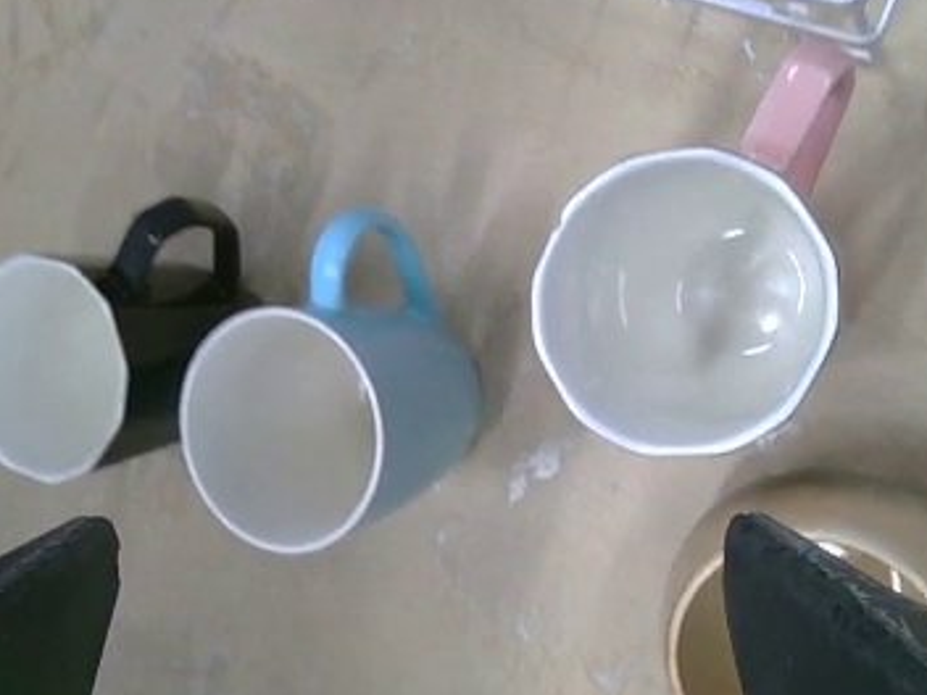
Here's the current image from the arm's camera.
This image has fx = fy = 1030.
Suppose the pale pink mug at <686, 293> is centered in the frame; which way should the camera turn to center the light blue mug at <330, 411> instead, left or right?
left

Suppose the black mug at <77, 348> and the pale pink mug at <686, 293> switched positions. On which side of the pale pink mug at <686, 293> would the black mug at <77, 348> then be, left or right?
right

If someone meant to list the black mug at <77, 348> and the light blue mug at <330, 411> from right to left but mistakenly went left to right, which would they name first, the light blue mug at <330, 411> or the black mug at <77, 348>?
the black mug

